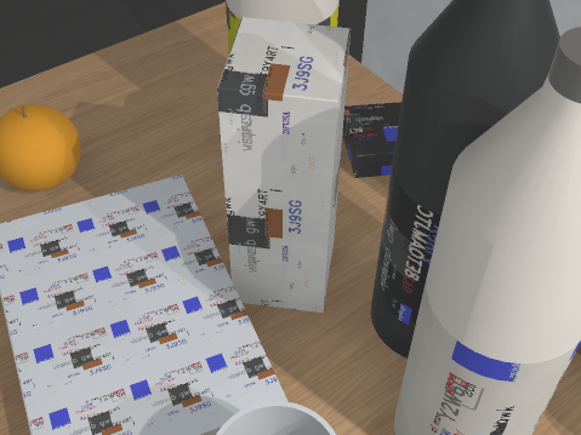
the book @ x=124, y=338-the point at x=262, y=133 closer to camera: point at x=262, y=133
range the bottle @ x=520, y=265 to the book @ x=124, y=338 (cm): 30.1
more distant of the bottle @ x=520, y=265 / the point at x=479, y=418: point at x=479, y=418
the point at x=497, y=362 to the point at x=262, y=133 dist (cm): 19.0
greater camera distance (the point at x=226, y=159, the point at x=497, y=362): point at x=226, y=159
direct distance the point at x=396, y=434–the point at x=541, y=69 (cm): 26.5
the point at x=368, y=149 vs the point at x=541, y=69 farther: point at x=368, y=149
